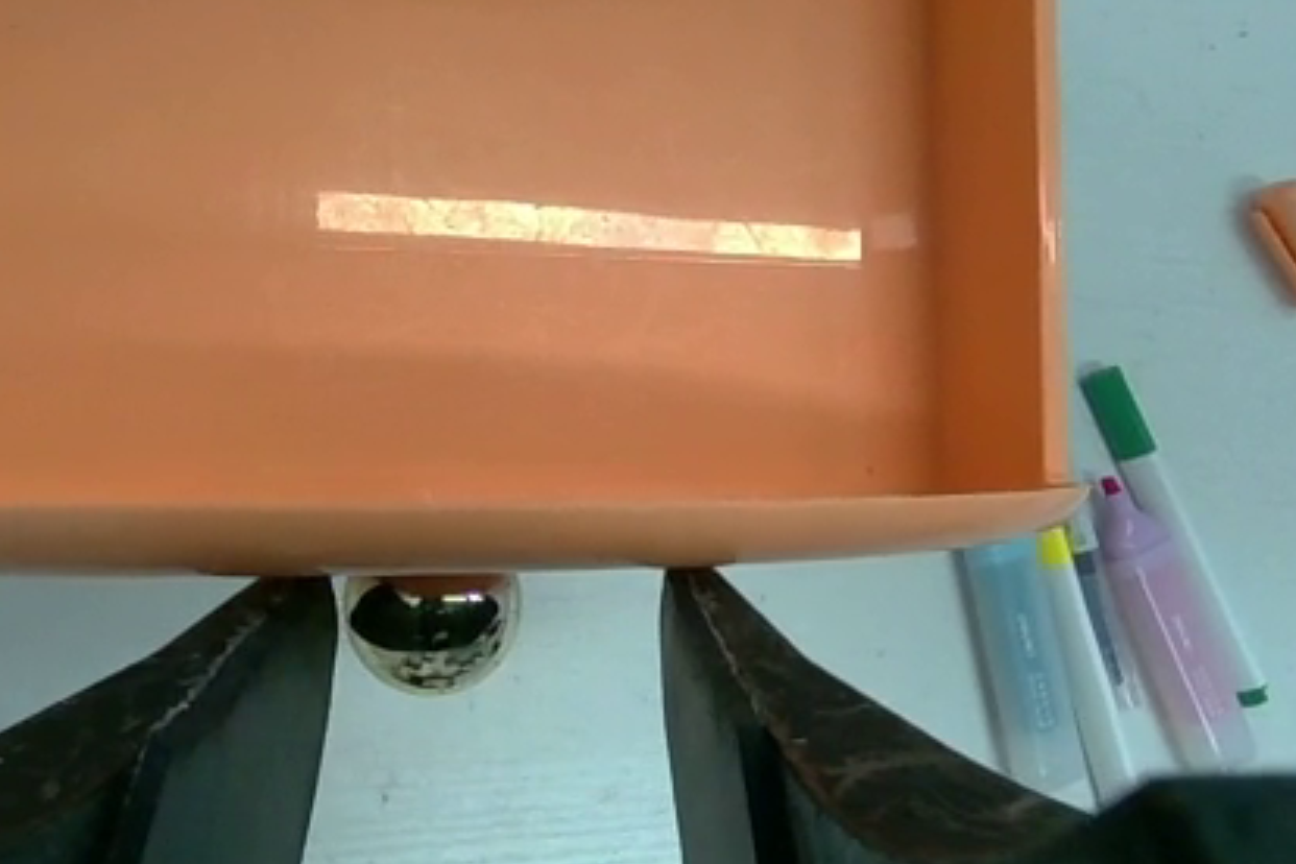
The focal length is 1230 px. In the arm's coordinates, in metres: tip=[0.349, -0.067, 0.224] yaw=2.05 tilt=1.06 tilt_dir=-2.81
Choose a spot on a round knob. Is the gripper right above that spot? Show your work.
Round knob: at (430, 627)
Going straight down, the gripper lands at: (492, 587)
Offset right in the image: about -0.007 m
Offset up in the image: about -0.004 m
Image right, in the arm's axes = (cos(yaw), sin(yaw)) = (cos(2.05), sin(2.05)) = (-0.461, 0.887)
Image up, in the arm's axes = (-sin(yaw), cos(yaw)) = (-0.887, -0.461)
Move = offset right * image right + offset up * image up = -0.007 * (-0.461, 0.887) + (-0.004) * (-0.887, -0.461) = (0.007, -0.004) m
Target = tip + move = (0.349, -0.067) + (0.007, -0.004) = (0.356, -0.071) m
Distance to move = sqrt(0.007^2 + (-0.004)^2) = 0.008 m
Lined up (within 0.02 m)? 0.008 < 0.02, so yes
